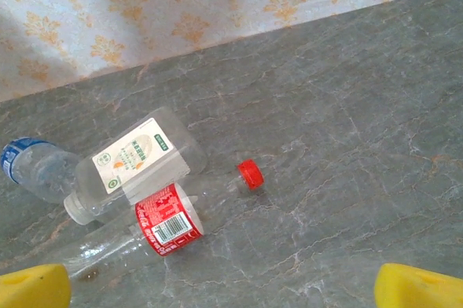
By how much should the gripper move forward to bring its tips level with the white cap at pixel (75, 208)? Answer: 216 millimeters in the pointing direction.
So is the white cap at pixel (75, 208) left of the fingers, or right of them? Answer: Easy: left.
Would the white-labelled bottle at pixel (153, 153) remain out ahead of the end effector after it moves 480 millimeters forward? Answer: no
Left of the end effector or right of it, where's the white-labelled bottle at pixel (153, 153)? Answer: Going by the photo, left.
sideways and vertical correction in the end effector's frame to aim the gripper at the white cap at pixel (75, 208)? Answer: The in-plane displacement from the gripper axis to the white cap at pixel (75, 208) amounts to 164 millimeters left and 124 millimeters down.
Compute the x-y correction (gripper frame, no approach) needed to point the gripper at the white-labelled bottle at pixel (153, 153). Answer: The gripper should go 75 millimeters left and 67 millimeters down.
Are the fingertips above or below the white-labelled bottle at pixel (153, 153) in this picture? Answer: In the picture, the fingertips are below the white-labelled bottle at pixel (153, 153).
